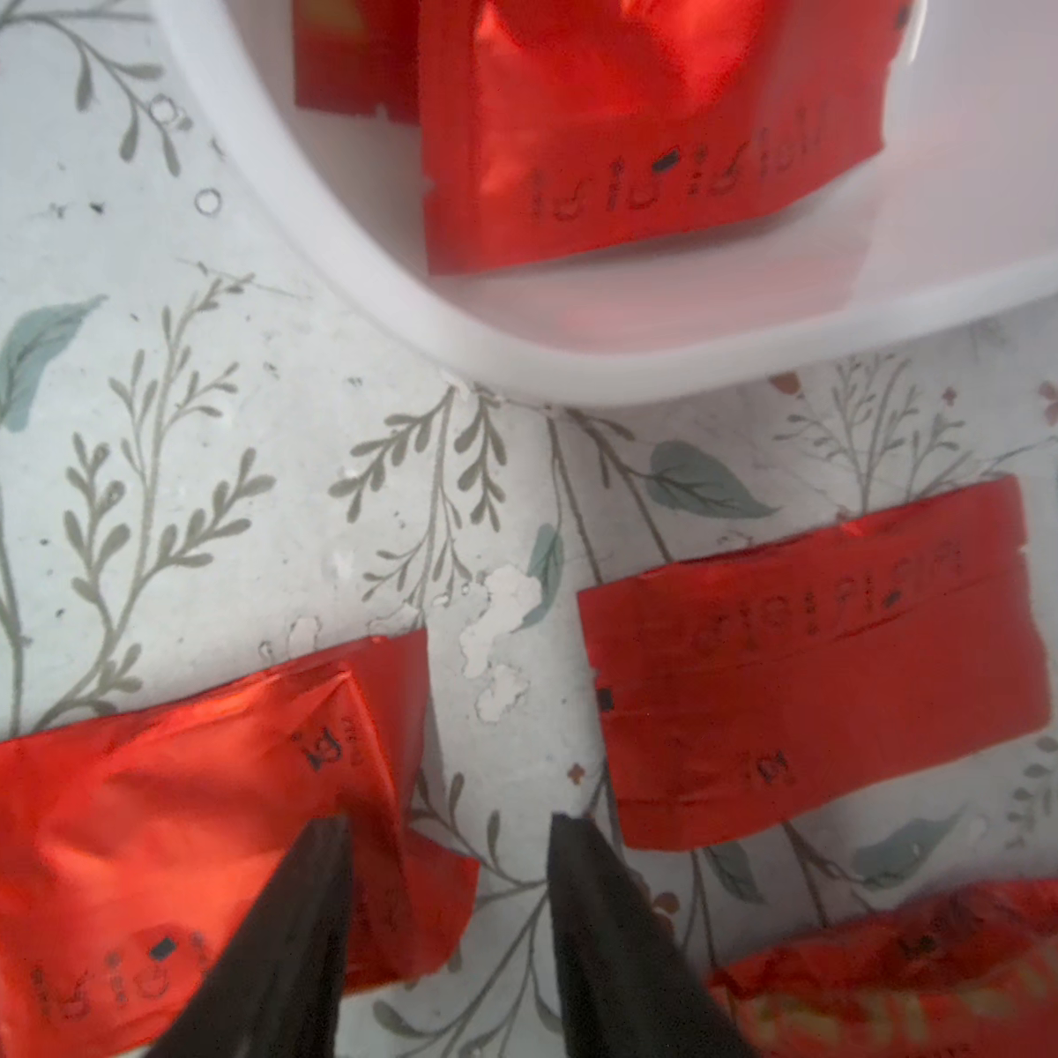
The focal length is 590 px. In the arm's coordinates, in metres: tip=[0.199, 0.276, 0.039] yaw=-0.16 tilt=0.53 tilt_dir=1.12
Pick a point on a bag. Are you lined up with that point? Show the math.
Bag: pixel (809, 666)
Where the gripper would land: (429, 788)
Gap right in the picture ≈ 0.075 m
Gap up in the picture ≈ 0.024 m
Picture right, in the arm's axes = (cos(yaw), sin(yaw)) = (cos(-0.16), sin(-0.16)) = (0.987, -0.159)
Picture up, in the arm's axes = (-sin(yaw), cos(yaw)) = (0.159, 0.987)
Move = gap right * picture right + gap up * picture up = 0.075 * (0.987, -0.159) + 0.024 * (0.159, 0.987) = (0.078, 0.012) m
Target = tip + move = (0.199, 0.276) + (0.078, 0.012) = (0.277, 0.288) m
Length of the move = sqrt(0.078^2 + 0.012^2) = 0.079 m
Lined up (within 0.02 m)? 0.079 >= 0.02, so no
